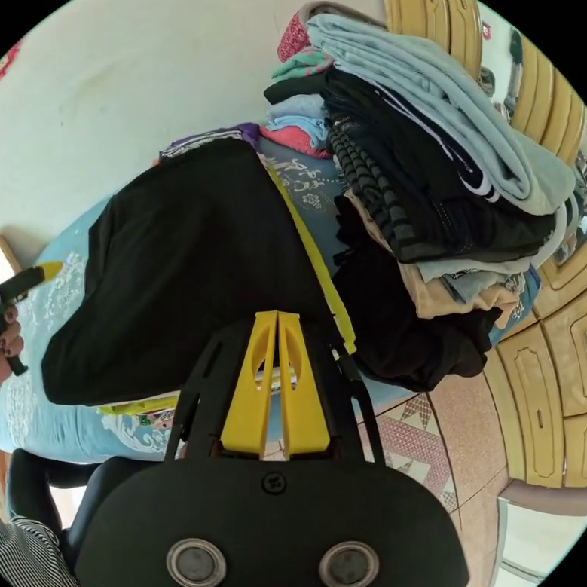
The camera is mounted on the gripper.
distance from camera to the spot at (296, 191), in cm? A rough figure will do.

The camera is 68 centimeters from the spot at (296, 191).

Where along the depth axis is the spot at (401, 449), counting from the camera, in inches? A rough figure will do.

Close to 31 inches.

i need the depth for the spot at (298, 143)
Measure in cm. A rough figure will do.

It's roughly 75 centimeters from the lens.

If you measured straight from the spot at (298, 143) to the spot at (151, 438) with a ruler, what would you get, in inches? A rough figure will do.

Best guess: 42 inches.

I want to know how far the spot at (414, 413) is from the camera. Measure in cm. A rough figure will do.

Its depth is about 86 centimeters.

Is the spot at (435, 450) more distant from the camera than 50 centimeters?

Yes

